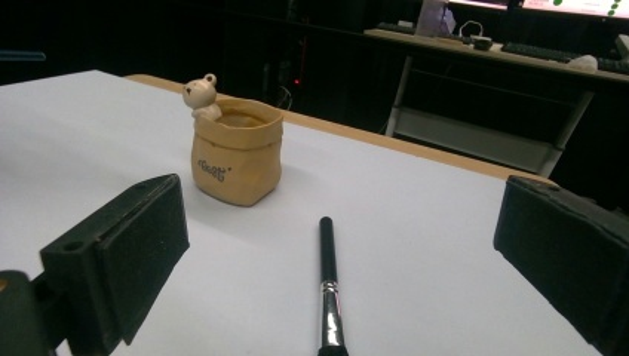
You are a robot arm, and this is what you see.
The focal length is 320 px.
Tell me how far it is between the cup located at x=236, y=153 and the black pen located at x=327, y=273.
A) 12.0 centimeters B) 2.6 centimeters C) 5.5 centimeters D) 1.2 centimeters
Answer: A)
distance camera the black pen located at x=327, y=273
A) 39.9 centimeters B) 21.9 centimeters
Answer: B)
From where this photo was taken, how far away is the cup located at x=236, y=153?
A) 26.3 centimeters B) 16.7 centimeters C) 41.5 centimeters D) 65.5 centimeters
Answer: A)
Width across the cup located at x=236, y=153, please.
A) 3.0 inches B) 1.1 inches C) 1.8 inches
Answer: A)
